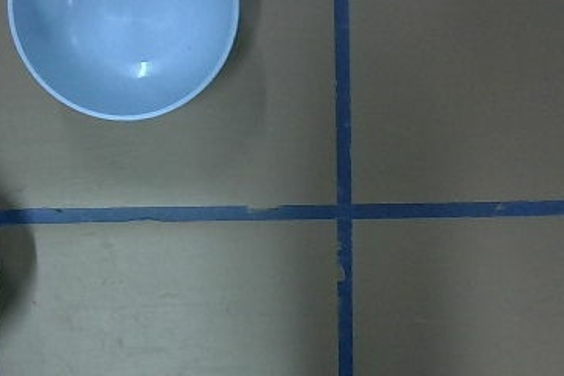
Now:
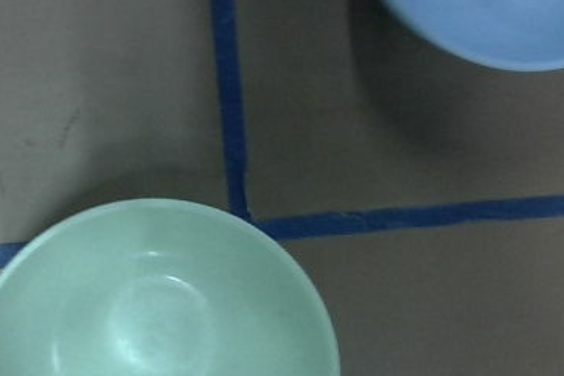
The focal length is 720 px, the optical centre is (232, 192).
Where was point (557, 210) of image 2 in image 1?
[202, 216]
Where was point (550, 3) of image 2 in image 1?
[170, 77]
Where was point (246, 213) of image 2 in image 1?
out of view
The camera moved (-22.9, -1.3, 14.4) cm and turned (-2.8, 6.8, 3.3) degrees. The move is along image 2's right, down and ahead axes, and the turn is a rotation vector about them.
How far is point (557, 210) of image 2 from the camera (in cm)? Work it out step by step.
Same point in image 1: (202, 216)
Lens distortion: small
With the camera's turn undone = (202, 216) rotated by (2.8, -6.8, -3.3) degrees = (116, 185)
Parallax in x = 116 − 557 = -441 px
Pixels from centre = 116 − 232 = -116 px
Depth = (focal length × move right − pixels from centre × move ahead) ÷ parallax = (720 × (-22.9) − (-116) × 14.4) ÷ (-441) = (-16488 − (-1670.4)) ÷ (-441) = -14817.6 ÷ (-441) = 33.6 cm
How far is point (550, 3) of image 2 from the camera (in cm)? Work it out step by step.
Same point in image 1: (170, 77)
Lens distortion: small
With the camera's turn undone = (170, 77) rotated by (2.8, -6.8, -3.3) degrees = (74, 45)
Parallax in x = 74 − 550 = -476 px
Pixels from centre = 74 − 232 = -158 px
Depth = (focal length × move right − pixels from centre × move ahead) ÷ parallax = (720 × (-22.9) − (-158) × 14.4) ÷ (-476) = (-16488 − (-2275.2)) ÷ (-476) = -14212.8 ÷ (-476) = 29.9 cm
